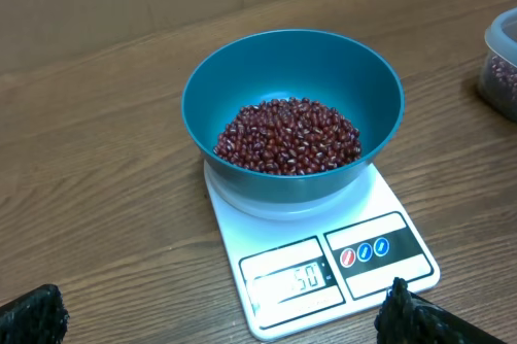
Input: Is the white scale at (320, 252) or the blue bowl at (283, 63) nearer my end effector?
A: the blue bowl
B: the white scale
Output: B: the white scale
